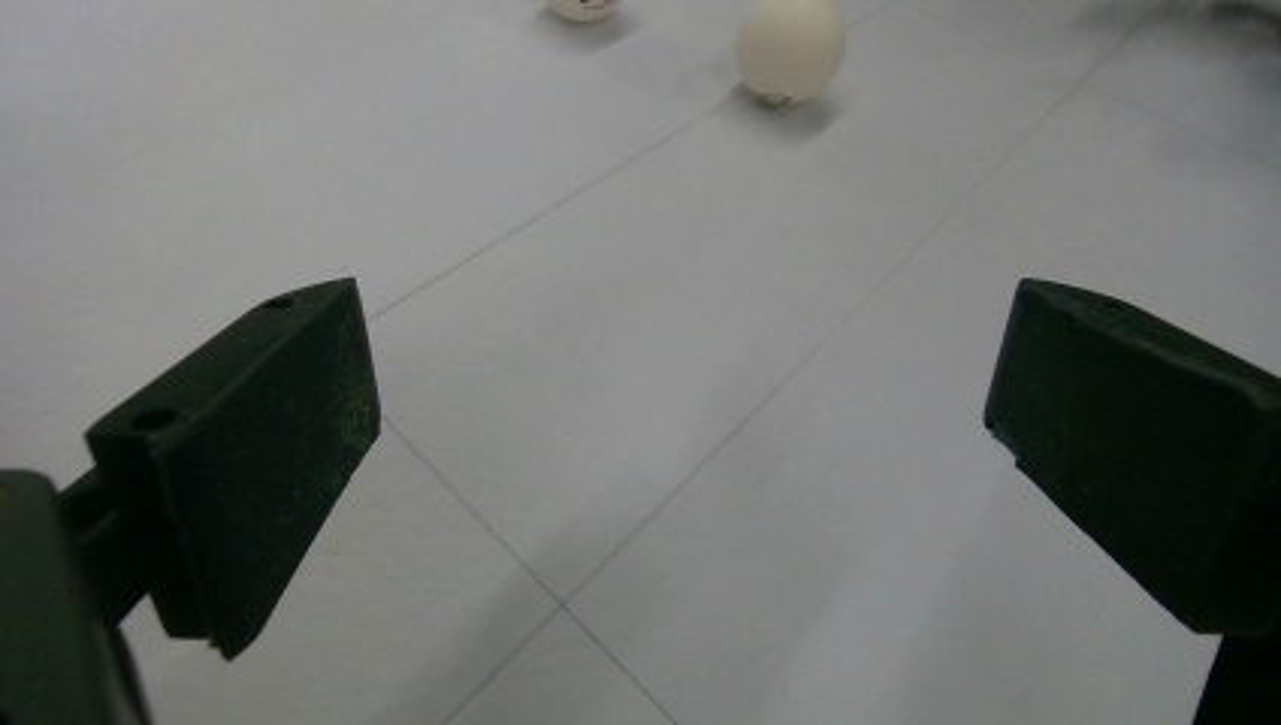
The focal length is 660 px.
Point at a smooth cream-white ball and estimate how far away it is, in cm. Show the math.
Pixel: (790, 46)
Endpoints: (738, 52), (841, 52)
Size in the image = 841 - 738 = 103 px
Actual size ~ 3.6 cm
Distance from the camera = focal length * actual size / size in the image = 660 * 3.6 / 103 = 23.1 cm
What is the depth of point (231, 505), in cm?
6.2
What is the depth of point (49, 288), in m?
0.169
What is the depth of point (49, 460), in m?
0.139
